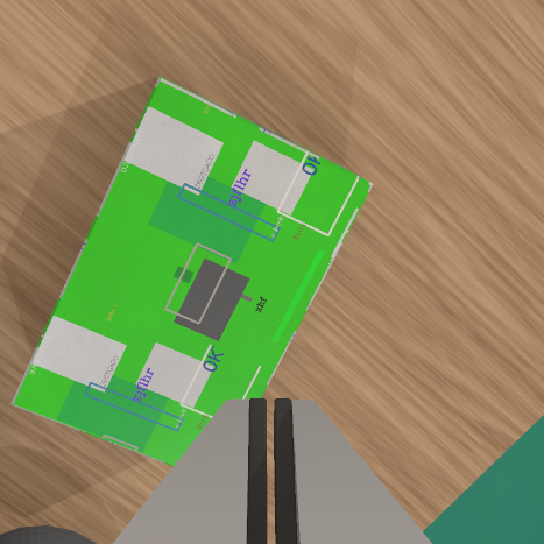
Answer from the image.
### Is the robot's tool lined up with the spot at pixel (x=484, y=184), allowing 2 inches of error?
No.

### How far do I need to slide sideways to line up with the box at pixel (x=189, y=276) (inches)?
1.0 to the left

### How far ahead of the fingertips is the box, measured along the gripper's pointing direction (inches)? Number only.
4.9

### Checking alignment with the spot at pixel (x=322, y=189): does the arm go left or right?
right

